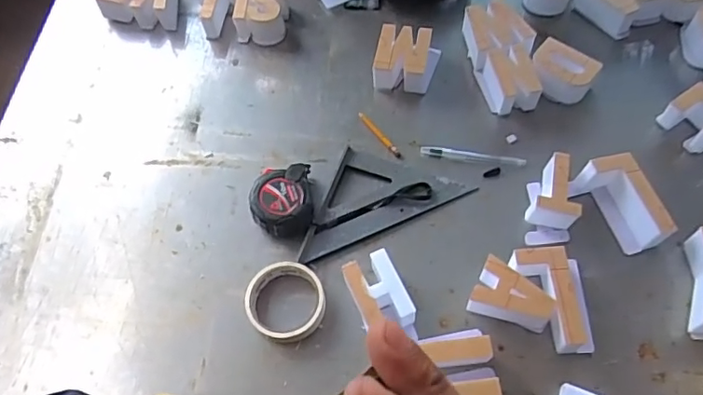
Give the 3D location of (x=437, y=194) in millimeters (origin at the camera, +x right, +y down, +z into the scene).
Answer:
(112, -4, 721)

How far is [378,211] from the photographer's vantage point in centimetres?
71.4

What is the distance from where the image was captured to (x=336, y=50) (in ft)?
2.806

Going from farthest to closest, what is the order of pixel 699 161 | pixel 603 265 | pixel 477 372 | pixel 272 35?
pixel 272 35 → pixel 699 161 → pixel 603 265 → pixel 477 372

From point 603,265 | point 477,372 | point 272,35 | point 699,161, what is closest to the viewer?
point 477,372

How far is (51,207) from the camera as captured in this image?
75.3 centimetres

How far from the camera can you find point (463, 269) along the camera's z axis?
2.215 ft

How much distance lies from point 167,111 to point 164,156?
85 millimetres

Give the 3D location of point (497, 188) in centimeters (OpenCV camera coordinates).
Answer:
(19.2, -1.2, 72.8)

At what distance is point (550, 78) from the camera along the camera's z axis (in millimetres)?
760

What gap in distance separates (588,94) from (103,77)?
29.06 inches

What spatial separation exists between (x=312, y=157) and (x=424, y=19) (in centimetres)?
30.3

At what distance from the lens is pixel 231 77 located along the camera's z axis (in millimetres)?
845

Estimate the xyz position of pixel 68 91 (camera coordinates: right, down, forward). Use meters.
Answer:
(-0.433, -0.162, 0.849)

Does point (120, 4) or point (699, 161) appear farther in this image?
point (120, 4)

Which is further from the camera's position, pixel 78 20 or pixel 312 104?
pixel 78 20

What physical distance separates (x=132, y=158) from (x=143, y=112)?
86mm

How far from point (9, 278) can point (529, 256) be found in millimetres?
636

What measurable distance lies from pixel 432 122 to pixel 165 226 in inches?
15.40

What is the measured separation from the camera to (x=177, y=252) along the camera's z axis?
2.326ft

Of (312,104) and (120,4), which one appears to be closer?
(312,104)

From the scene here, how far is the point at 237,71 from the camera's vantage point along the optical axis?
85.1cm

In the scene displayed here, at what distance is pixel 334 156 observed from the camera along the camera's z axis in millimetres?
752
